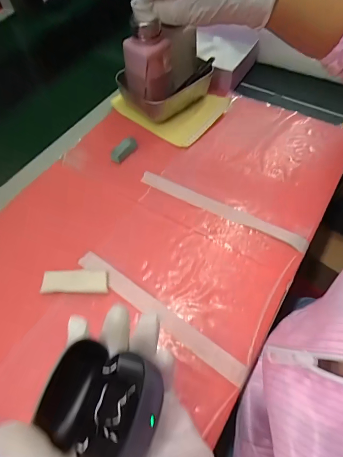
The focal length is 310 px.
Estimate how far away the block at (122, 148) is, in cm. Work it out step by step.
Opposite edges: (111, 160), (135, 139)
Actual size ≈ 4.4 cm
Apparent size = √((135 - 111)² + (160 - 139)²) = 32 px
Depth = focal length × actual size / apparent size = 310 × 4.4 / 32 = 42.6 cm
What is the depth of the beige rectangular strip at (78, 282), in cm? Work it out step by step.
Opposite edges: (42, 281), (107, 281)
Actual size ≈ 7.1 cm
Apparent size = 107 - 42 = 65 px
Depth = focal length × actual size / apparent size = 310 × 7.1 / 65 = 33.9 cm
